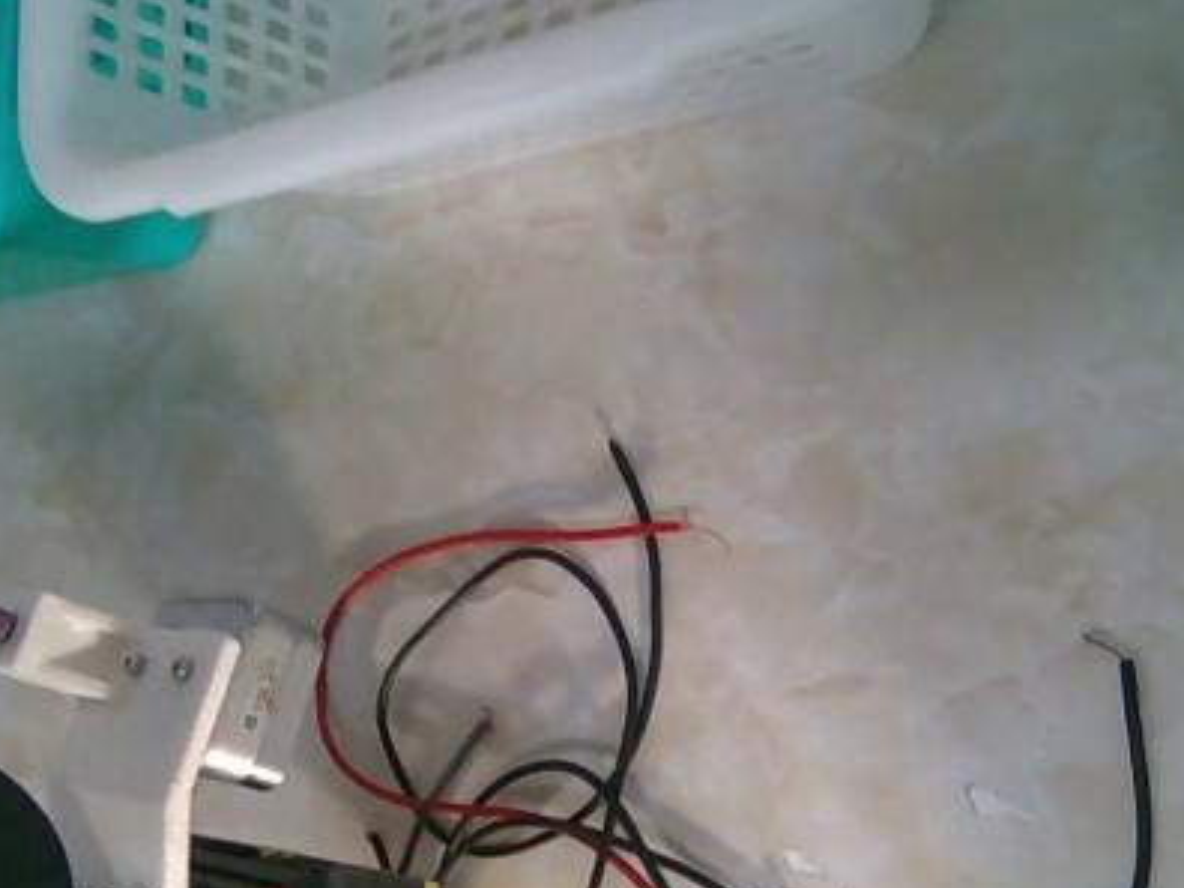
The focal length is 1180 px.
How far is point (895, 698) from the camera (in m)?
0.297
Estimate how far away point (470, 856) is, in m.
0.359
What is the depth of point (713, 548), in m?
0.326
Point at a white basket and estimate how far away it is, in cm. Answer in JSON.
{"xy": [249, 25], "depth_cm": 36.9}
